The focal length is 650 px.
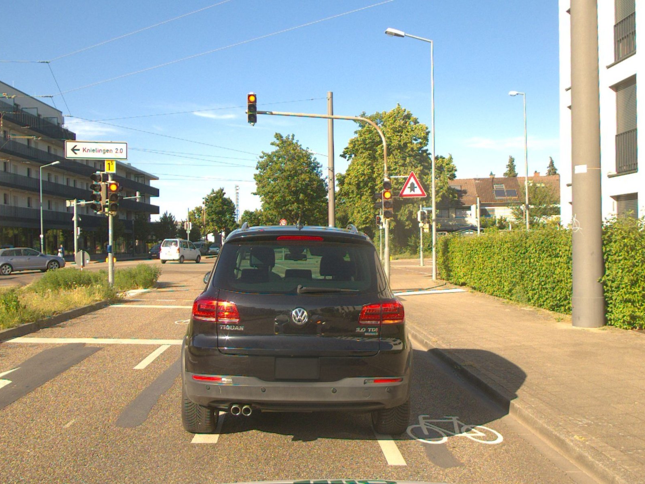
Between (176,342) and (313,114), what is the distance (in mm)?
10969

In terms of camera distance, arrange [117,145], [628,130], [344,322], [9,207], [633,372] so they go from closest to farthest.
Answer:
1. [344,322]
2. [633,372]
3. [628,130]
4. [117,145]
5. [9,207]

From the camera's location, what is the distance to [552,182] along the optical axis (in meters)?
74.9

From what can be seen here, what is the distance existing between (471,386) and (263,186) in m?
63.4

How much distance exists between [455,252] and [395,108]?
3202cm

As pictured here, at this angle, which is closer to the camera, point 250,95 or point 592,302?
point 592,302

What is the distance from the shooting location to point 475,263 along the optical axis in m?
19.0

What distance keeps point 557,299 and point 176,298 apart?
10009 millimetres

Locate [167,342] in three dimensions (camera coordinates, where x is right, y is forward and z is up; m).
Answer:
(-2.40, 10.06, -1.48)

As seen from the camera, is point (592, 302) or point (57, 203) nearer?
point (592, 302)

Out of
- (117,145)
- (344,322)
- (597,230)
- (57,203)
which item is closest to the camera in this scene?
(344,322)

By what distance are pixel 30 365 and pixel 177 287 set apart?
14.5 metres

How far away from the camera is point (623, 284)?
10.7m

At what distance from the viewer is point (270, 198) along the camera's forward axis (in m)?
67.8

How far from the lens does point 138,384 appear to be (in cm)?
707

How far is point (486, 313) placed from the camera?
13137 mm

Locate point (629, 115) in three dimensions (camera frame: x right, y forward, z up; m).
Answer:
(8.08, 17.29, 3.17)

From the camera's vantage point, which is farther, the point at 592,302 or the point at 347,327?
the point at 592,302

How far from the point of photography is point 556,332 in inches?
408

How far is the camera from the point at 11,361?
824cm

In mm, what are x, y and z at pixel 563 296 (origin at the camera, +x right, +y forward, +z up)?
(4759, 12965, -1024)

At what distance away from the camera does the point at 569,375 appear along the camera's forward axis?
7091 mm

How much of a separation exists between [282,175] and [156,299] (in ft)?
160
